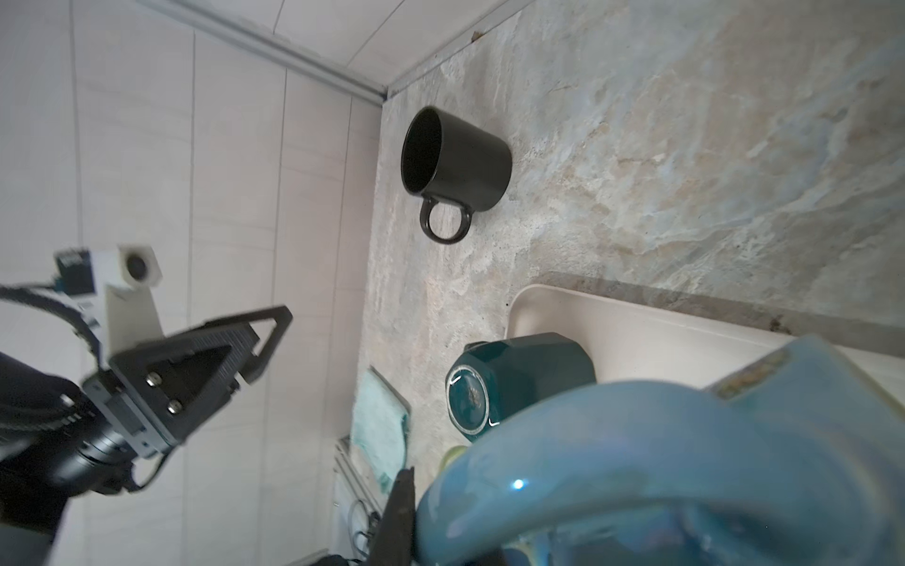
In terms of the image's left and right, which way does the beige tray near <642, 343> go to reach the mug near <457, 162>?

Left.

If the gripper fingers can only open to 5 centimetres, is the mug narrow enough to fit between them?

No.

To be placed on the beige tray near <642, 343>, does the mug have to go down or up in the frame?

Down.

